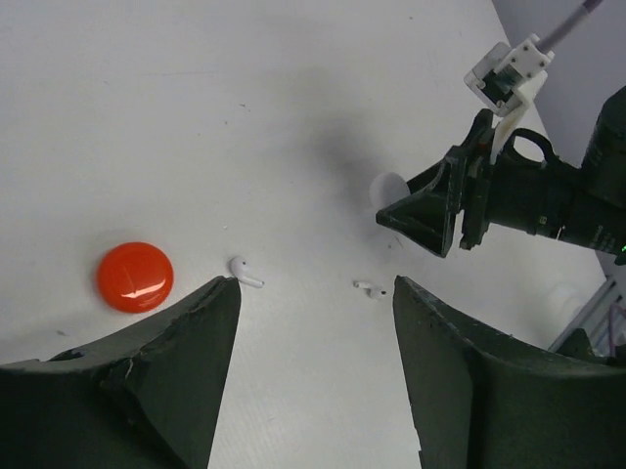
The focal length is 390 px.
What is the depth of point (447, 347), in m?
0.086
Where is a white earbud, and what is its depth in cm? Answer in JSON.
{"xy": [238, 263], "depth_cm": 30.9}
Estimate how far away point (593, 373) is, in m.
0.041
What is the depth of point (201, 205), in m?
0.311
